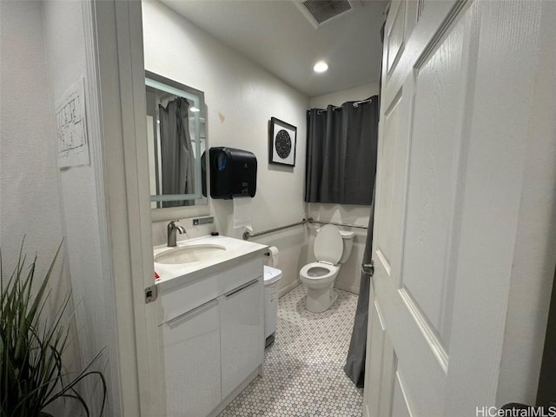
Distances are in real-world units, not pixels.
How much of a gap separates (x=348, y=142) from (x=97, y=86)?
2287 mm

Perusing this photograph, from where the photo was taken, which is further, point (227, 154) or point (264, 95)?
point (264, 95)

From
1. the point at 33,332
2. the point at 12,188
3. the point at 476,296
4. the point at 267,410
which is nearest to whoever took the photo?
the point at 476,296

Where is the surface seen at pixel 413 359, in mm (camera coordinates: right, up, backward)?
(320, -355, -532)

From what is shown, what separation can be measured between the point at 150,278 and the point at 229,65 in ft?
5.50

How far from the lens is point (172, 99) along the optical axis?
146cm

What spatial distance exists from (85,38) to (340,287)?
2.88 m

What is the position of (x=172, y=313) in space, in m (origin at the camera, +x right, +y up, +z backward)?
(-0.44, -0.43, -0.94)

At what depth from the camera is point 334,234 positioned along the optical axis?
2508mm

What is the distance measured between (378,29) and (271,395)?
2.48 m

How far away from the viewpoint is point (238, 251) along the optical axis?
4.28 ft

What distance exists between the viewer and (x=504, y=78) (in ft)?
0.88

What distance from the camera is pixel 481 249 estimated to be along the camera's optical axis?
0.30 m

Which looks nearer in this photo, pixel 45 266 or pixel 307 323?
pixel 45 266

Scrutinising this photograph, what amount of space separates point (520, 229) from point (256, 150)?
6.46 feet

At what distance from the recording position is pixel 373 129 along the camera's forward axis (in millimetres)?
2320

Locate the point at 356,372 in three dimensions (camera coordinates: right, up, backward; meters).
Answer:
(0.50, -1.04, -1.44)

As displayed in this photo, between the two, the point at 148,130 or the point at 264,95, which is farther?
the point at 264,95

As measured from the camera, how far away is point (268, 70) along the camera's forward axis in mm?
2105

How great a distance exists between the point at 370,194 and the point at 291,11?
1721 millimetres

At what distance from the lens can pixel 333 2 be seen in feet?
4.31

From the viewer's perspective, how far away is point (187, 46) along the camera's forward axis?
1493mm

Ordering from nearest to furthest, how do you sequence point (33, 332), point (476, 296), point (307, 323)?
point (476, 296) < point (33, 332) < point (307, 323)
